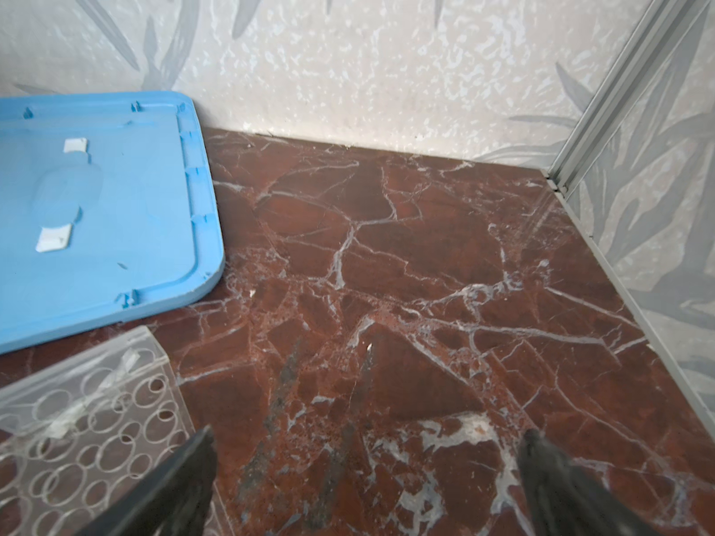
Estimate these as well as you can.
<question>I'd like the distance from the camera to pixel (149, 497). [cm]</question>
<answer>Estimated at 6.8 centimetres.</answer>
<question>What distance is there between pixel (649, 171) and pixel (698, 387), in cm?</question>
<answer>Estimated: 22.5 centimetres.</answer>
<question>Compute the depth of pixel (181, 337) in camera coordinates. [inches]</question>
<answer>Its depth is about 8.5 inches.</answer>
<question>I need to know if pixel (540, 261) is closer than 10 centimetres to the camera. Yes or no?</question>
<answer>No</answer>
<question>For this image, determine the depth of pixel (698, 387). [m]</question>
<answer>0.281 metres.</answer>
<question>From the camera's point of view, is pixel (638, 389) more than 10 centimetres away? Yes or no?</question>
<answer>Yes</answer>
